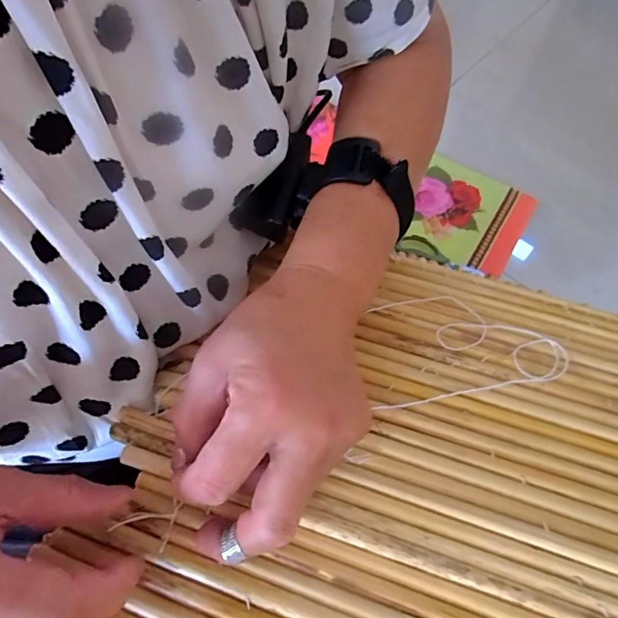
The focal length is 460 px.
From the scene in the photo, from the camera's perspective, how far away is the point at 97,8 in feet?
0.535

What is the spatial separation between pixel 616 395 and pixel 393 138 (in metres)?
0.218

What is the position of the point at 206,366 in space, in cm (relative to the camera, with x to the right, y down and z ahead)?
(-4.7, 2.6, 22.0)

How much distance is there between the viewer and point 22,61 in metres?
0.157

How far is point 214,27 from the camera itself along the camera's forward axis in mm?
200

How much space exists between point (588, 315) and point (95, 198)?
322mm

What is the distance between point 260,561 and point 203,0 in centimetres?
25.2

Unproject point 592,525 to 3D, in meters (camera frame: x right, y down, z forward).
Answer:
(0.150, 0.113, 0.234)

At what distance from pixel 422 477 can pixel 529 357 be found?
0.114m

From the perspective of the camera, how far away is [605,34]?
139.8 centimetres

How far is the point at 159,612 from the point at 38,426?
12.2cm

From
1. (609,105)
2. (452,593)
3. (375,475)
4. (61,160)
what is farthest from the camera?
(609,105)

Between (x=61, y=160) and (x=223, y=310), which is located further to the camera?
(x=223, y=310)

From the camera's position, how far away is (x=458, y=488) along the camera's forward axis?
0.245 m

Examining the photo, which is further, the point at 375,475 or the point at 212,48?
the point at 375,475

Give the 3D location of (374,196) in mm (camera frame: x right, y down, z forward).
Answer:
(40, -66, 264)

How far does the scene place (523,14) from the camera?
57.13 inches

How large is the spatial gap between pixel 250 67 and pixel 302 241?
9.0 cm

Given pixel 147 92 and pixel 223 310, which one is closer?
pixel 147 92

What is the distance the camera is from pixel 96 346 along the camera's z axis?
243 millimetres

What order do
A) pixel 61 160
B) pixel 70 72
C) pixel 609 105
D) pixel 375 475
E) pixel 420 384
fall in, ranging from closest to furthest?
pixel 70 72, pixel 61 160, pixel 375 475, pixel 420 384, pixel 609 105

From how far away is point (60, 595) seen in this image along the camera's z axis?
0.172 meters

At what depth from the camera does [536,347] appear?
30.2 centimetres
